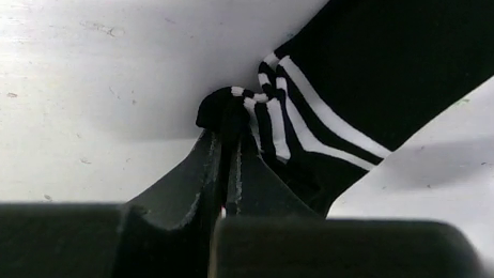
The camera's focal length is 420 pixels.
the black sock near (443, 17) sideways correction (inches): right: 2.8
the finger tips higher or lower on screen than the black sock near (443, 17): lower
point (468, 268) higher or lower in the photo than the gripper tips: lower
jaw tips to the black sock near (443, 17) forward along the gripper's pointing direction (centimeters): 2.6
